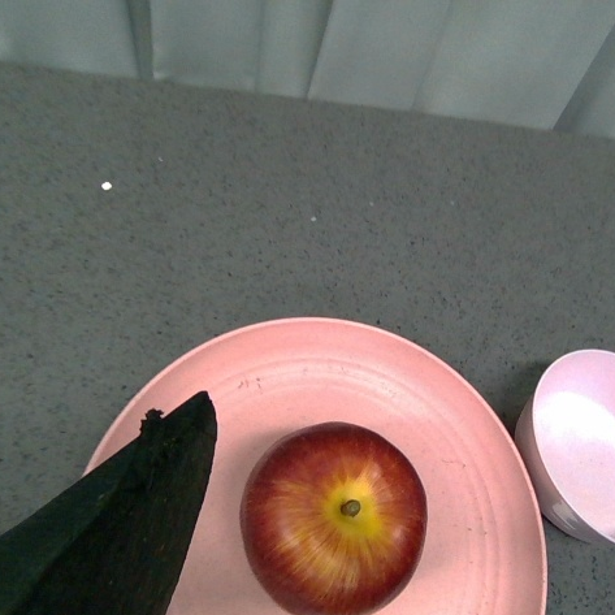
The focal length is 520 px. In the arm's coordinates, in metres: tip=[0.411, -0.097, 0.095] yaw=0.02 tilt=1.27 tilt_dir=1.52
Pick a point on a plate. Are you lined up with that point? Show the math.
Plate: pixel (282, 376)
Going straight down, the gripper lands at: (325, 587)
Offset right in the image ≈ -0.026 m
Offset up in the image ≈ 0.122 m
Image right, in the arm's axes = (cos(yaw), sin(yaw)) = (cos(0.02), sin(0.02)) = (1.000, 0.020)
Image up, in the arm's axes = (-sin(yaw), cos(yaw)) = (-0.020, 1.000)
Move = offset right * image right + offset up * image up = -0.026 * (1.000, 0.020) + 0.122 * (-0.020, 1.000) = (-0.028, 0.121) m
New position = tip + move = (0.411, -0.097) + (-0.028, 0.121) = (0.383, 0.024) m
Distance to move = sqrt((-0.028)^2 + 0.121^2) = 0.124 m
Lined up (within 0.02 m)? 0.124 >= 0.02, so no
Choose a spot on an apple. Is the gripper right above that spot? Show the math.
Apple: pixel (334, 497)
Going straight down, the gripper lands at: (325, 587)
Offset right in the image ≈ 0.000 m
Offset up in the image ≈ 0.030 m
Image right, in the arm's axes = (cos(yaw), sin(yaw)) = (cos(0.02), sin(0.02)) = (1.000, 0.020)
Image up, in the arm's axes = (-sin(yaw), cos(yaw)) = (-0.020, 1.000)
Move = offset right * image right + offset up * image up = 0.000 * (1.000, 0.020) + 0.030 * (-0.020, 1.000) = (-0.001, 0.030) m
New position = tip + move = (0.411, -0.097) + (-0.001, 0.030) = (0.410, -0.067) m
Distance to move = sqrt((-0.001)^2 + 0.030^2) = 0.030 m
Lined up (within 0.02 m)? 0.030 >= 0.02, so no
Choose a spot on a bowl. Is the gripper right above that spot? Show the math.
Bowl: pixel (583, 421)
Going straight down, the gripper lands at: (325, 587)
Offset right in the image ≈ 0.175 m
Offset up in the image ≈ 0.129 m
Image right, in the arm's axes = (cos(yaw), sin(yaw)) = (cos(0.02), sin(0.02)) = (1.000, 0.020)
Image up, in the arm's axes = (-sin(yaw), cos(yaw)) = (-0.020, 1.000)
Move = offset right * image right + offset up * image up = 0.175 * (1.000, 0.020) + 0.129 * (-0.020, 1.000) = (0.172, 0.133) m
New position = tip + move = (0.411, -0.097) + (0.172, 0.133) = (0.583, 0.036) m
Distance to move = sqrt(0.172^2 + 0.133^2) = 0.217 m
Lined up (within 0.02 m)? 0.217 >= 0.02, so no
